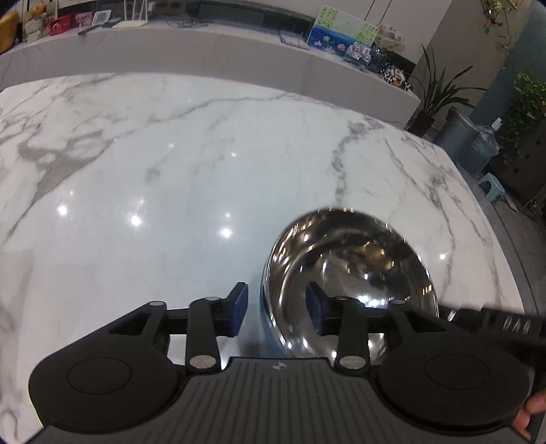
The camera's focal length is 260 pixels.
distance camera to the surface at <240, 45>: 1010 millimetres.
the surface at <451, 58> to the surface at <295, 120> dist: 1767 millimetres.
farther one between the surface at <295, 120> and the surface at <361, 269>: The surface at <295, 120>.
